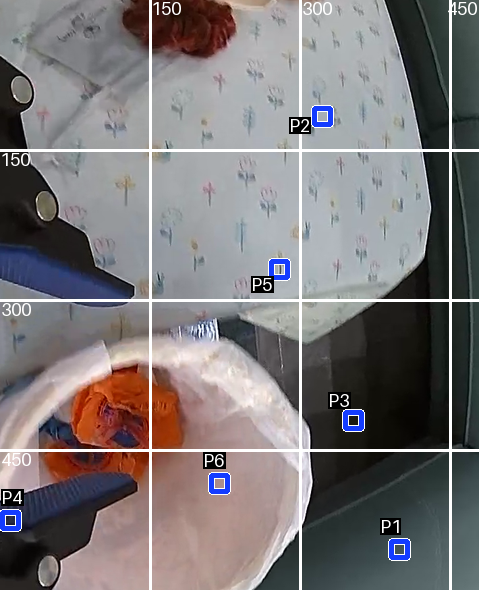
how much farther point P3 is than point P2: 669 mm.
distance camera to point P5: 346 mm.
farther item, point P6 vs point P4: Point P6.
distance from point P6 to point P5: 232 mm.
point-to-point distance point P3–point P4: 1069 mm.
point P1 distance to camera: 552 mm.
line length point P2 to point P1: 635 mm.
